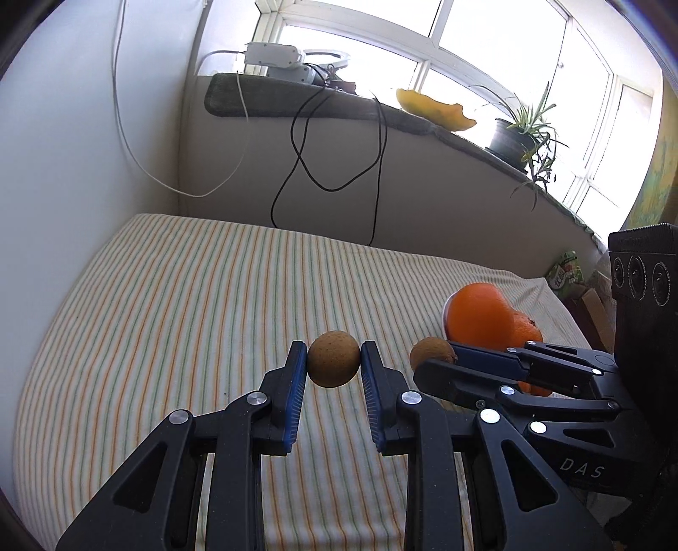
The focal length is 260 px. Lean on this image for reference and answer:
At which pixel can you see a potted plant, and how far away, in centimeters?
(521, 132), 42.2 centimeters

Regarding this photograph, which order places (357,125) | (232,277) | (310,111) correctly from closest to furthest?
(232,277), (310,111), (357,125)

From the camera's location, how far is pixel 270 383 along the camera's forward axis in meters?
0.086

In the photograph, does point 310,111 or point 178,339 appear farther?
point 310,111

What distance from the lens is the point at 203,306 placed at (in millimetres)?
207

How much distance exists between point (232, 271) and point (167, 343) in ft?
0.332

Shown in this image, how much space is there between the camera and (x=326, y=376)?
0.106 m

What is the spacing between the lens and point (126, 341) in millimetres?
156

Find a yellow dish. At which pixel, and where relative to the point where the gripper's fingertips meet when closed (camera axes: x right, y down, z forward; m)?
(436, 112), offset (0.202, -0.366, 0.273)

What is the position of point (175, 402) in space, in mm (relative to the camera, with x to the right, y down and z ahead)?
(-107, 82, 139)

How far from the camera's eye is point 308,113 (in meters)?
0.369

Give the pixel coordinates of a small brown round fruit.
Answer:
(332,357)

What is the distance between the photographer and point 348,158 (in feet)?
1.437

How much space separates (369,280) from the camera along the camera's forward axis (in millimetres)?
296

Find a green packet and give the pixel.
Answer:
(564, 271)

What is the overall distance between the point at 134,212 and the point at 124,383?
266 mm

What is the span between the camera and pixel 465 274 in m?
0.375

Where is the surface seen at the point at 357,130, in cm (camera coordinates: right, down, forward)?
(4.2, -26.7, 40.4)

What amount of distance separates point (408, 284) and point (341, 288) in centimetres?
9.1

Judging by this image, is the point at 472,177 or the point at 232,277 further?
the point at 472,177

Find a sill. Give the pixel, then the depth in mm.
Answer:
[339,106], 373 mm

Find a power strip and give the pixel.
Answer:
(275, 55)

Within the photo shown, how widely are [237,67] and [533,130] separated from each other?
688 mm
